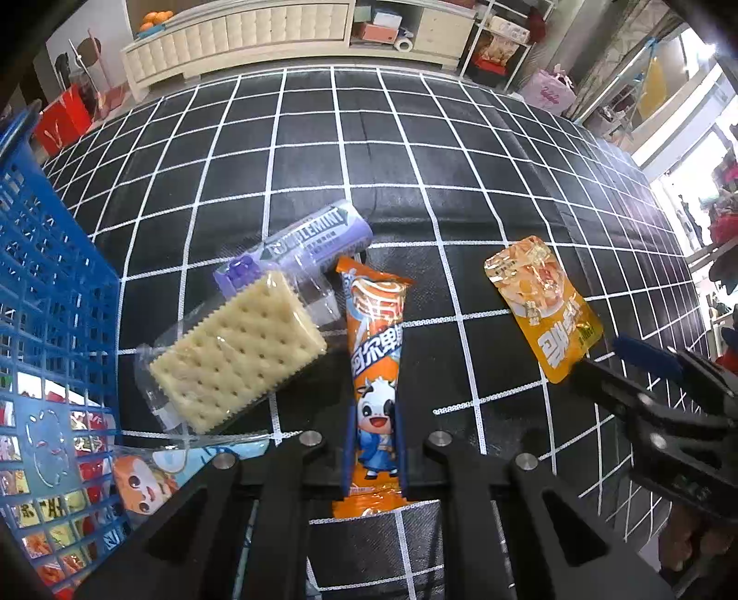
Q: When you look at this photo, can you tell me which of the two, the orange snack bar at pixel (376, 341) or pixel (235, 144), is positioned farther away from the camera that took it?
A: Pixel (235, 144).
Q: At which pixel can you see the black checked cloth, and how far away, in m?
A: (322, 138), 0.175 m
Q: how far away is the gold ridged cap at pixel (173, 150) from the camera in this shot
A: I don't see a gold ridged cap.
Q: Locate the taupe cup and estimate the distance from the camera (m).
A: This image doesn't seem to have a taupe cup in it.
